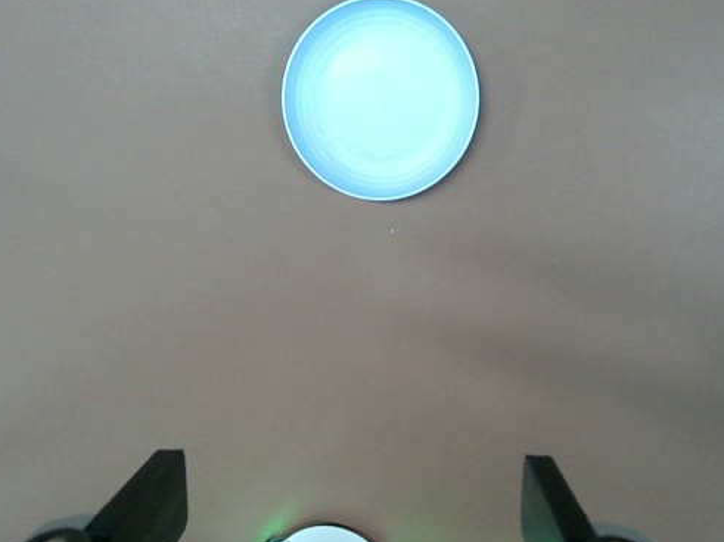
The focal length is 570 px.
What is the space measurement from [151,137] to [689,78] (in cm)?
56.6

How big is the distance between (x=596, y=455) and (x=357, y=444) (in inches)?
11.26

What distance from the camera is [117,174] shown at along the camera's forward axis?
65.3cm

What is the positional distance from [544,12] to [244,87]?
1.039 ft

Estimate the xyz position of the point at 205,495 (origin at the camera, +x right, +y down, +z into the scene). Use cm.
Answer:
(-20.0, 29.0, 74.3)

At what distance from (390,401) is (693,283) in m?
0.364

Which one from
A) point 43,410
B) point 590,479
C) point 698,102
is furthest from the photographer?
point 43,410

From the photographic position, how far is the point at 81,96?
2.089ft

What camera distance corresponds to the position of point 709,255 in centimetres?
59.0

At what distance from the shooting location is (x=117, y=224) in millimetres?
668

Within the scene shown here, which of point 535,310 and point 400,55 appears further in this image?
point 535,310

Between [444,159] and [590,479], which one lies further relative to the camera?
[590,479]

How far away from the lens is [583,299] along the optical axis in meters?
0.619

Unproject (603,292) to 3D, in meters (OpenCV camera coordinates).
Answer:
(0.266, 0.024, 0.614)

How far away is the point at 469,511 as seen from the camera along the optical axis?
0.702 m

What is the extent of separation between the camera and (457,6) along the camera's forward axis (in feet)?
1.850

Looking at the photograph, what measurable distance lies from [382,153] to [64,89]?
35.7 centimetres

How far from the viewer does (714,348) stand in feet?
2.012

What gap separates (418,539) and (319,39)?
604 millimetres

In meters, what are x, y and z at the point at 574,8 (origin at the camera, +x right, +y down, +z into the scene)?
(0.209, -0.259, 0.550)

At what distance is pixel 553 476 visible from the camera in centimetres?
13.3

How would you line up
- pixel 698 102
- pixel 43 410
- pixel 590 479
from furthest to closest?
pixel 43 410
pixel 590 479
pixel 698 102

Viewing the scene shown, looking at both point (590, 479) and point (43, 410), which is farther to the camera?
point (43, 410)
